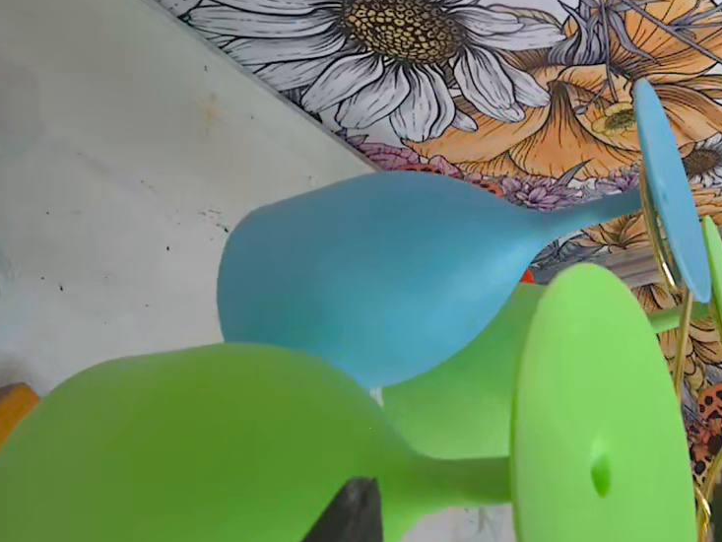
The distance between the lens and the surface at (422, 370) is 27cm.
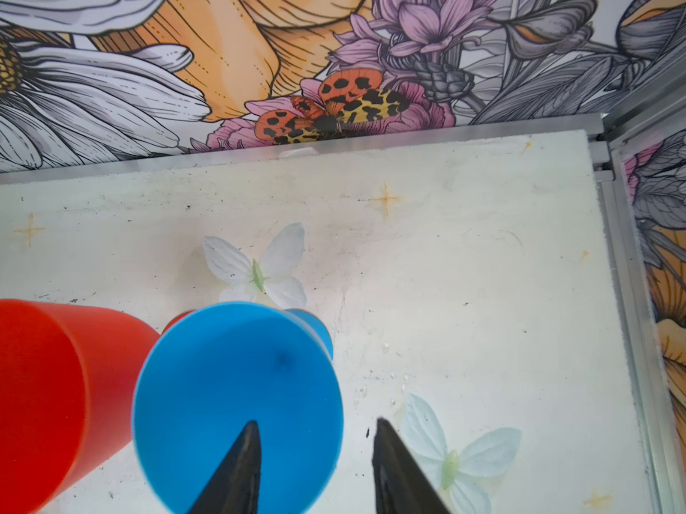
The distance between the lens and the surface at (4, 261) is 27cm.
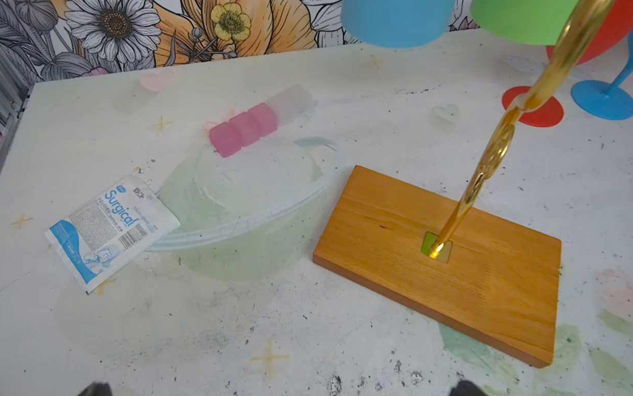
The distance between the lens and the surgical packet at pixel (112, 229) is 36cm.
